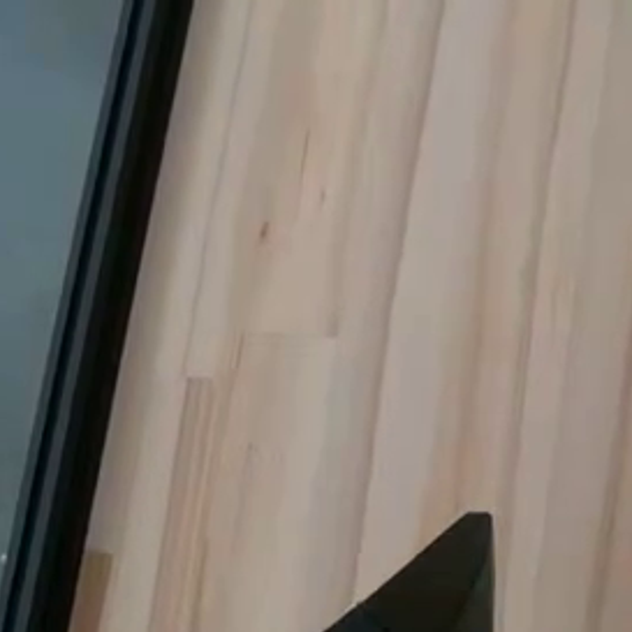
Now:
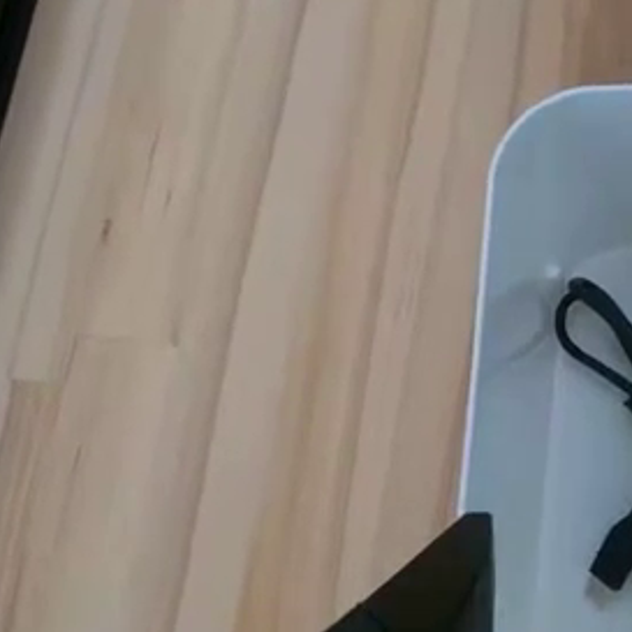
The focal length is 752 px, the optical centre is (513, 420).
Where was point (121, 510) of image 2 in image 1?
[294, 500]
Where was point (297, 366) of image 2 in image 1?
[458, 354]
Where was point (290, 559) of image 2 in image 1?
hidden
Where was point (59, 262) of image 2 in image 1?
[223, 264]
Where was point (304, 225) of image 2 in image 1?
[457, 212]
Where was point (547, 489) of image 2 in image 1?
out of view
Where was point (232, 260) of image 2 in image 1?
[388, 251]
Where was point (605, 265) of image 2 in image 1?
out of view
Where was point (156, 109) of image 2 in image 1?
[306, 109]
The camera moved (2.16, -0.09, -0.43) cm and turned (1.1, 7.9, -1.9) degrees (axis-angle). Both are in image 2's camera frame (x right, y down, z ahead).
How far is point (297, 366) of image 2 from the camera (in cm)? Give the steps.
Match in image 1: (458, 354)
Lens distortion: small
Corrected for the turn = (458, 354) rotated by (-1.1, -7.9, 1.9) degrees = (354, 364)
Parallax in x = 354 − 297 = 57 px
Pixels from centre = 354 − 513 = -159 px
Depth = (focal length × move right − pixels from centre × move ahead) ÷ parallax = (752 × 2.16 − (-159) × (-0.43)) ÷ 57 = (1624.32 − 68.37) ÷ 57 = 1555.95 ÷ 57 = 27.3 cm
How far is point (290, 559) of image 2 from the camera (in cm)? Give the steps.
Match in image 1: hidden, so can't triangulate
Depth ≈ 25.9 cm
